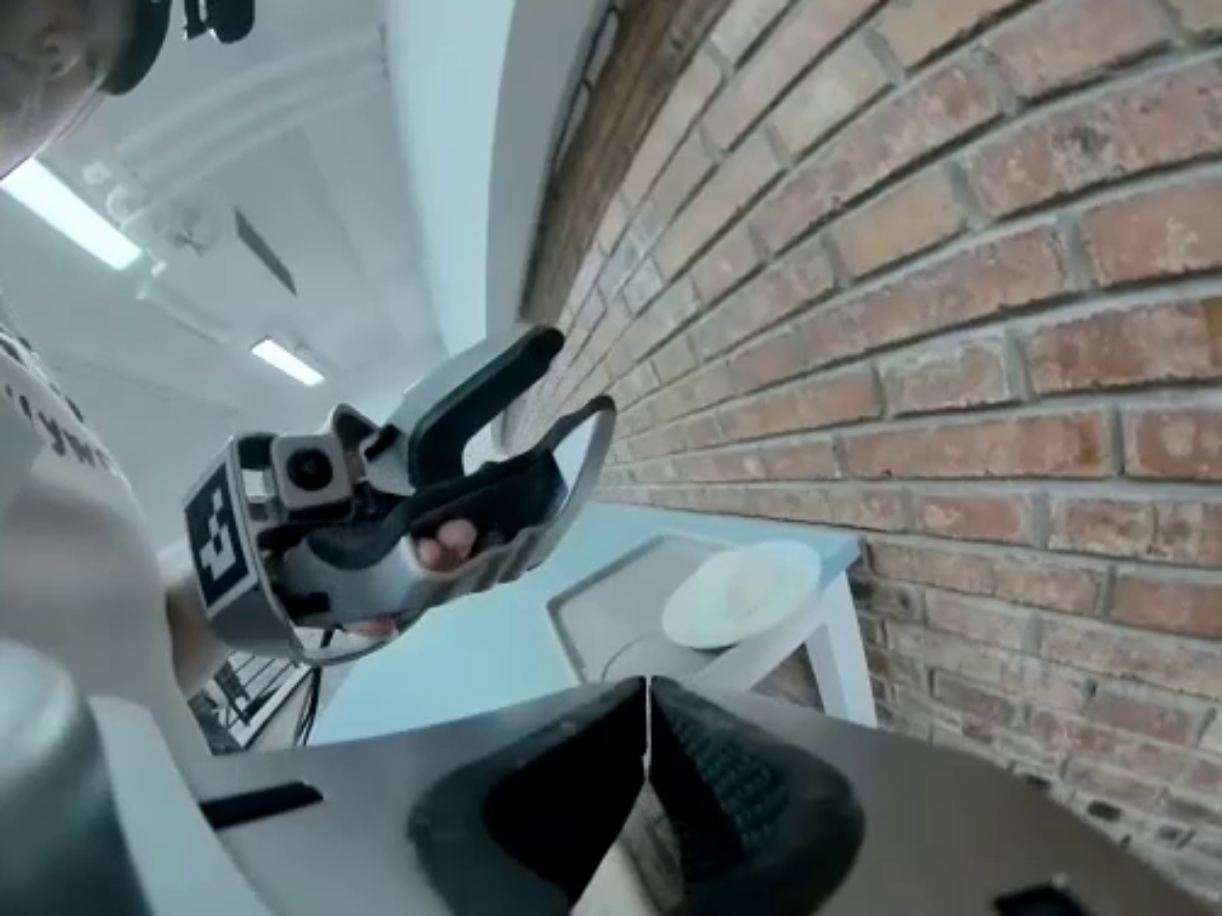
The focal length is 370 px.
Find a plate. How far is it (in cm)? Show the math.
Location: (734, 589)
Edges: (660, 625), (820, 561)
Size in pixels = sqrt((820 - 660)**2 + (625 - 561)**2) = 172 px
Real size ~ 16.4 cm
Distance = focal length * real size / size in pixels = 370 * 16.4 / 172 = 35.3 cm
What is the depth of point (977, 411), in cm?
22.4
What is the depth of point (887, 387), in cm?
28.5
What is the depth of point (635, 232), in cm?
46.6
